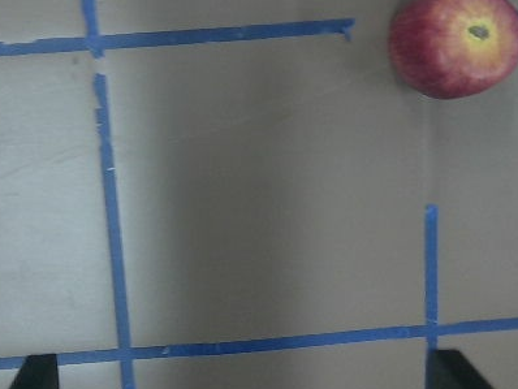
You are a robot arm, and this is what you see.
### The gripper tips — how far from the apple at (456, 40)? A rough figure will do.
11 inches

